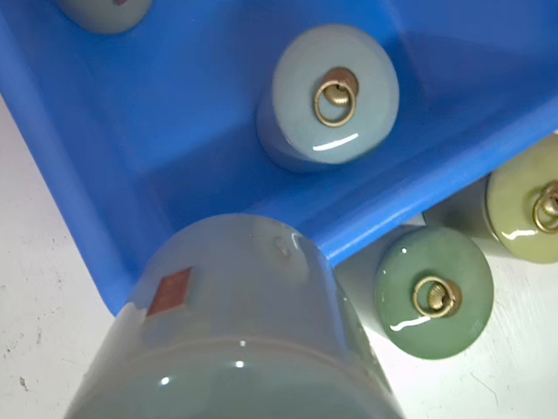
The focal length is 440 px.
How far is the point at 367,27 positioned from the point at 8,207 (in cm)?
31.5

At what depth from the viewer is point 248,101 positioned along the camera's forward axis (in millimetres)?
349

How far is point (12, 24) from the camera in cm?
20.7

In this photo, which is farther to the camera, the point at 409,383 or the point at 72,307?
the point at 409,383

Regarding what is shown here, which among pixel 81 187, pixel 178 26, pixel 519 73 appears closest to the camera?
pixel 81 187

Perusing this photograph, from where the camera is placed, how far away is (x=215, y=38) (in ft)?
1.13

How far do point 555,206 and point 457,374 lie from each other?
161 millimetres

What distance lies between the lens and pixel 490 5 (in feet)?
1.01

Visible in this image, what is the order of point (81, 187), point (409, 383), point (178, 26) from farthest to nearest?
point (409, 383) > point (178, 26) > point (81, 187)

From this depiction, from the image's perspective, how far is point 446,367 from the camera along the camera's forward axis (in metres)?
0.38

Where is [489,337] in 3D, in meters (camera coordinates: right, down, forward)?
(0.174, 0.102, 0.388)

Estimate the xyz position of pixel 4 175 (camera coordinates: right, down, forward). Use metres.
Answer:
(-0.211, -0.024, 0.311)

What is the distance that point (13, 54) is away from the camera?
0.656ft

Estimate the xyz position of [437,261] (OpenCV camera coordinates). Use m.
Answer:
(0.095, 0.030, 0.281)

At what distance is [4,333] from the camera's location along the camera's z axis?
12.19 inches

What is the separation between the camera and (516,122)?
0.26 metres

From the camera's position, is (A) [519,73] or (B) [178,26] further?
(B) [178,26]

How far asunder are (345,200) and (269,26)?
0.545 ft

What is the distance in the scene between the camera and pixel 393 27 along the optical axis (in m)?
0.38

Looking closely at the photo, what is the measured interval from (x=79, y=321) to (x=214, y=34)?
23.6 centimetres

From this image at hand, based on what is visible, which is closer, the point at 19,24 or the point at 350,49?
the point at 19,24

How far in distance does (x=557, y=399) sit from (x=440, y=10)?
32.0 cm
